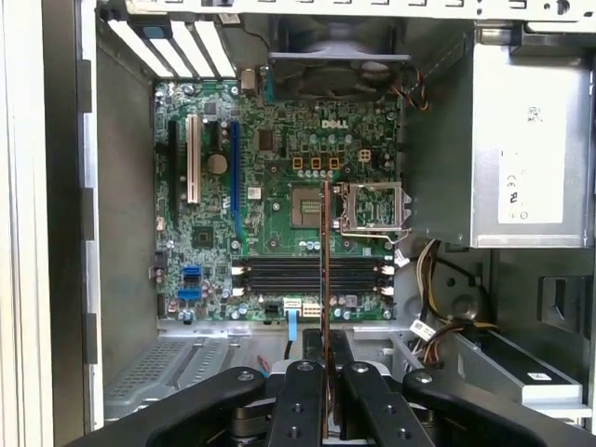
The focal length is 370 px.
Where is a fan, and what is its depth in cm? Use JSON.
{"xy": [331, 60], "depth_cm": 23.3}
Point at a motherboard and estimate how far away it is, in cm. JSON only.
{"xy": [245, 160], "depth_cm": 37.1}
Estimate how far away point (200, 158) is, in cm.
36.7
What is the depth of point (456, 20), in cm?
21.7
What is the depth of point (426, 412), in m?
0.10
